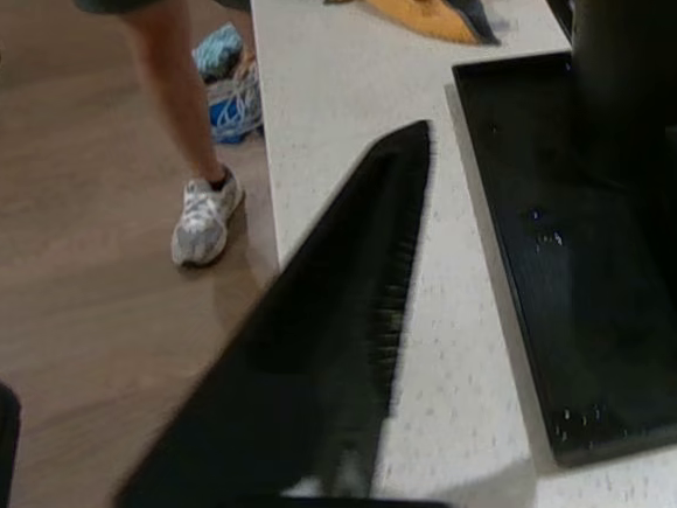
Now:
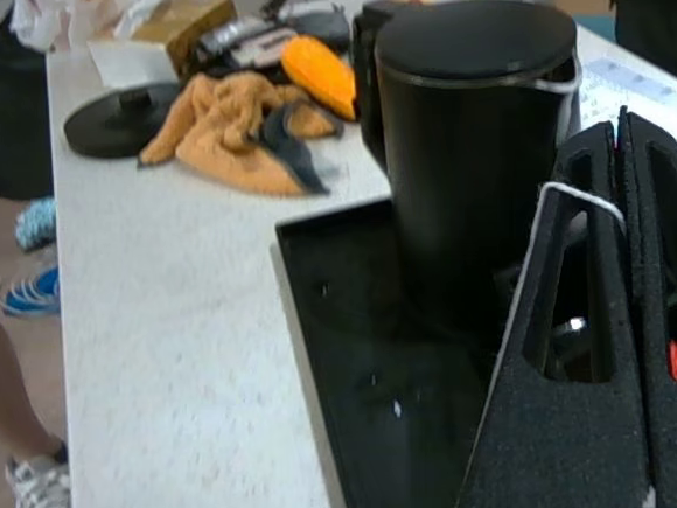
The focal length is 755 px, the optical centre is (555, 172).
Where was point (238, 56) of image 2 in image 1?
out of view
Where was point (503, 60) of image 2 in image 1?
out of view
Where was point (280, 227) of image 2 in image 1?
[457, 68]
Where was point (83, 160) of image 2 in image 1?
out of view
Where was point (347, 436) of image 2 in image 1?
[515, 256]
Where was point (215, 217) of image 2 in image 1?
[394, 55]
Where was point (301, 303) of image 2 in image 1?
[474, 138]
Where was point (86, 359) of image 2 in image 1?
[287, 162]
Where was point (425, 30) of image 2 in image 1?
out of view
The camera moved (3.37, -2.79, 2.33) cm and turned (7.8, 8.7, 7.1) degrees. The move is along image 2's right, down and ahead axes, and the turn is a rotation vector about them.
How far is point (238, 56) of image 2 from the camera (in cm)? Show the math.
In image 1: out of view, so can't triangulate
Depth ≈ 84.0 cm
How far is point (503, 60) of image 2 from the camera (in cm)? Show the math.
In image 1: out of view, so can't triangulate
Depth ≈ 40.9 cm
